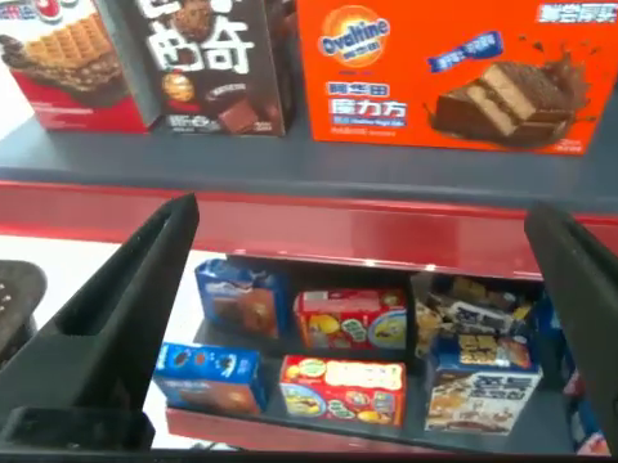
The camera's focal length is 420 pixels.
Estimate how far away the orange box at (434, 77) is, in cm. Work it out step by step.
Real size ≈ 17.1 cm
Opposite edges: (305, 77), (616, 77)
Apparent size = 616 - 305 = 311 px
Distance = focal length * real size / apparent size = 420 * 17.1 / 311 = 23.1 cm
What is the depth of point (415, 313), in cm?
58.9
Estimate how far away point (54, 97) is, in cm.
30.3
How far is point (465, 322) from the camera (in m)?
0.504
